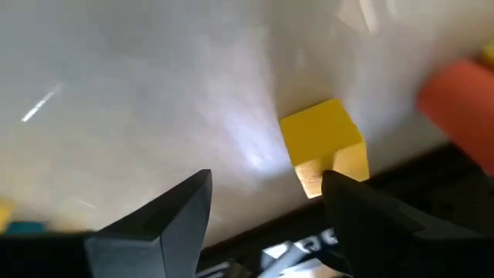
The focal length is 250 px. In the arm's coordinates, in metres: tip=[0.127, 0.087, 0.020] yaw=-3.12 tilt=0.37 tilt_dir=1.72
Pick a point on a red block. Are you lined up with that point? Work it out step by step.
Red block: at (463, 85)
Where the gripper would land: (262, 135)
Offset right in the picture ≈ 0.088 m
Offset up in the picture ≈ 0.032 m
Picture right, in the arm's axes = (cos(yaw), sin(yaw)) = (cos(-3.12), sin(-3.12)) = (-1.000, -0.022)
Picture up, in the arm's axes = (-sin(yaw), cos(yaw)) = (0.022, -1.000)
Move = offset right * picture right + offset up * picture up = 0.088 * (-1.000, -0.022) + 0.032 * (0.022, -1.000) = (-0.087, -0.034) m
Goal = tip + move = (0.127, 0.087) + (-0.087, -0.034) = (0.040, 0.053) m
Distance to move = sqrt((-0.087)^2 + (-0.034)^2) = 0.093 m
Lined up (within 0.02 m)? 0.093 >= 0.02, so no
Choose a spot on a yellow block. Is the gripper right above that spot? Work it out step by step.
Yellow block: at (323, 145)
Where the gripper would land: (262, 135)
Offset right in the picture ≈ 0.023 m
Offset up in the picture ≈ 0.014 m (as if seen from straight overhead; perspective puts the point's pixel below the landing spot)
Picture right, in the arm's axes = (cos(yaw), sin(yaw)) = (cos(-3.12), sin(-3.12)) = (-1.000, -0.022)
Picture up, in the arm's axes = (-sin(yaw), cos(yaw)) = (0.022, -1.000)
Move = offset right * picture right + offset up * picture up = 0.023 * (-1.000, -0.022) + 0.014 * (0.022, -1.000) = (-0.023, -0.015) m
Goal = tip + move = (0.127, 0.087) + (-0.023, -0.015) = (0.104, 0.072) m
Distance to move = sqrt((-0.023)^2 + (-0.015)^2) = 0.027 m
Lined up (within 0.02 m)? 0.027 >= 0.02, so no
